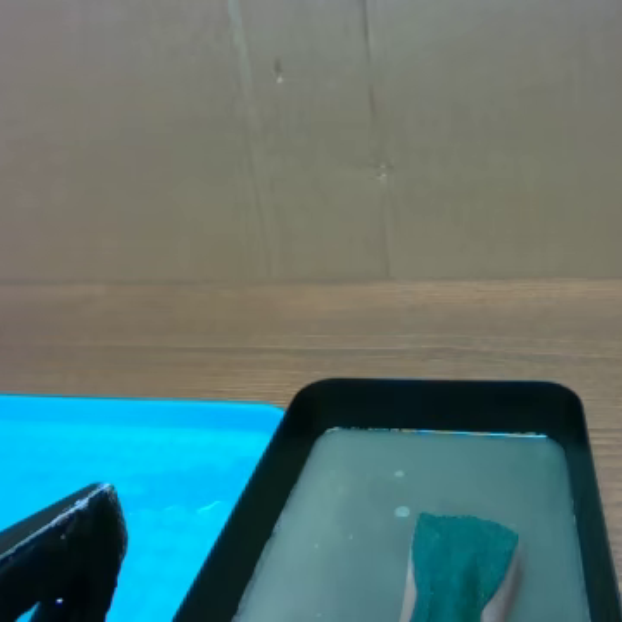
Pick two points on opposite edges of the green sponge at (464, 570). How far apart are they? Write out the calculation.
Physical size ≈ 5.3 cm
Edge pixels: (410, 566), (513, 574)
Apparent size = √((513 - 410)² + (574 - 566)²) = 103 px
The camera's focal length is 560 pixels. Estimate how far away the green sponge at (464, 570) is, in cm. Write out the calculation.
Depth = focal length · physical size / apparent size = 560 · 5.3 / 103 = 28.8 cm
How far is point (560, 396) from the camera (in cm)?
35.8
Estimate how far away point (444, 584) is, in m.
0.28
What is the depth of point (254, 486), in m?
0.32
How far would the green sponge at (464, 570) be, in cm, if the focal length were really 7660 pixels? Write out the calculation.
Depth = focal length · physical size / apparent size = 7660 · 5.3 / 103 = 394.2 cm
